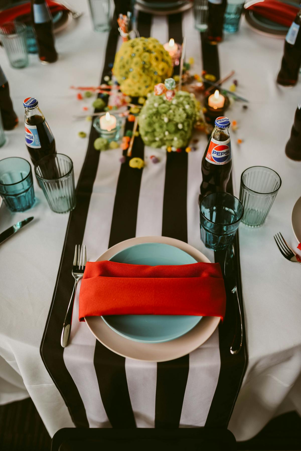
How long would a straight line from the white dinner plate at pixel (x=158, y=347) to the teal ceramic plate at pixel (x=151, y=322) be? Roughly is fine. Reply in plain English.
Measured in 3D, the distance from the white dinner plate at pixel (x=158, y=347) to the teal ceramic plate at pixel (x=151, y=322) is 46 mm.

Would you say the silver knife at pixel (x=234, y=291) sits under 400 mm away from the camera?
no

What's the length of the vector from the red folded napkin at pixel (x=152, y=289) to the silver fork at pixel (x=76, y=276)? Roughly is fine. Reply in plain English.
Going straight from the red folded napkin at pixel (x=152, y=289) to the silver fork at pixel (x=76, y=276) covers 173 mm.

